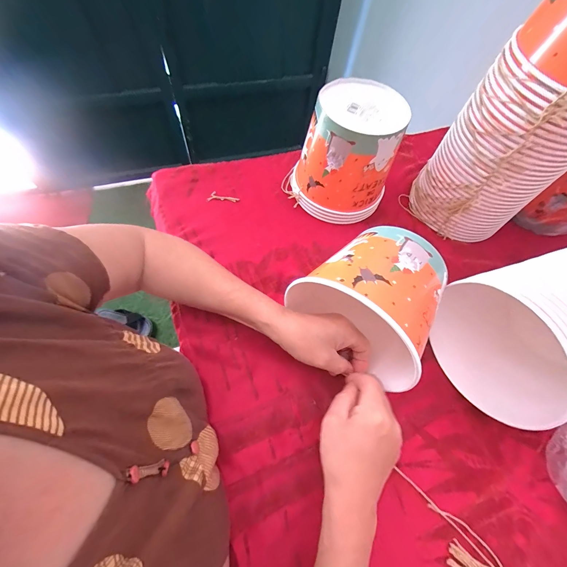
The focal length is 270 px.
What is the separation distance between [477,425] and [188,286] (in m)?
0.399

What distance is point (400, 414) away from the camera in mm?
341

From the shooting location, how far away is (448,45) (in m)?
1.040

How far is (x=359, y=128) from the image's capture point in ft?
1.229

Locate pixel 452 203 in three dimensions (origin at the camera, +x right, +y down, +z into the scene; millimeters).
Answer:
(273, -129, 442)

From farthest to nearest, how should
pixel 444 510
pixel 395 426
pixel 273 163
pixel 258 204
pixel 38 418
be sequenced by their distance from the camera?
pixel 273 163
pixel 258 204
pixel 444 510
pixel 395 426
pixel 38 418

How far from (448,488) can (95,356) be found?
396mm

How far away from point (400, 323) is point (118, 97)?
1.692 m

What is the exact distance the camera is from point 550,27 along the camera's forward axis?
0.293 meters

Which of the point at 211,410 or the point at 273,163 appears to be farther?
the point at 273,163

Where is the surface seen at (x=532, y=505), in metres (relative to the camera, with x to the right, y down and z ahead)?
(0.287, 0.256, 0.315)

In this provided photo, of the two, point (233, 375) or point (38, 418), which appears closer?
point (38, 418)

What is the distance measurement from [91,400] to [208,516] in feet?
0.482

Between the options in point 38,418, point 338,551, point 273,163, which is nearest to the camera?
point 38,418

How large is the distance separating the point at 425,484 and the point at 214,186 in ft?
1.735

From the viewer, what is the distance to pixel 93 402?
197 mm

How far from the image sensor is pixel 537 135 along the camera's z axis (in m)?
0.318

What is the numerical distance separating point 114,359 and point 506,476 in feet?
1.468

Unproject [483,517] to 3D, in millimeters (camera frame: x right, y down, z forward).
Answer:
(224, 262, 306)

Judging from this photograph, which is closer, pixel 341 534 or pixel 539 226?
pixel 341 534

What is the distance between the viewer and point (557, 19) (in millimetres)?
286

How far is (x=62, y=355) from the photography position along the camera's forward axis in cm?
19.8

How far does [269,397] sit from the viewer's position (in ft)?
1.135
